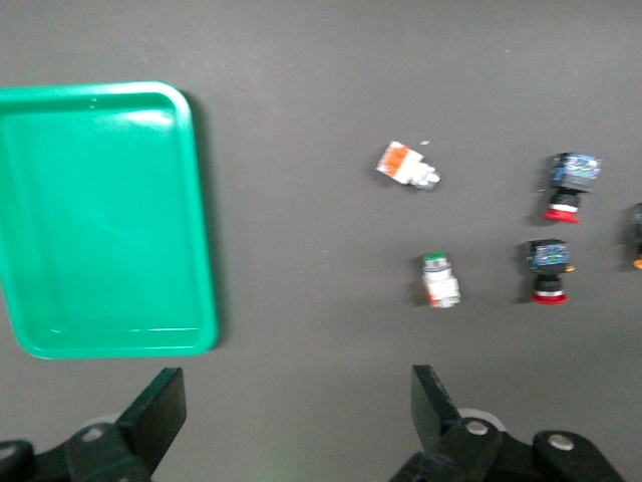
I need to know: is pixel (164, 434) nearer the camera than the orange block at (406, 167) is? (Y/N)
Y
Find the distance between the white green-tipped button at (439, 281) and the camera. Answer in cm. No need to be exact. Number only.
46
Quick one: depth of pixel (390, 299) (cm)? No need to be exact. Number only.
50
please estimate depth for the green tray at (100, 220)
Answer in cm. No need to be exact. Number only.
49
Tell me the distance from the viewpoint to pixel (488, 349). Answer in cm. No need to be exact. Number only.
52
Camera-to-pixel (417, 246) range (cm)? No need to be exact. Number only.
49
Is pixel (184, 232) out past 87 cm from the camera? (Y/N)
N
I'm wondering how far the orange block at (406, 167) is from the white green-tipped button at (439, 281). Answer in cm. No need to be exact. Number only.
14
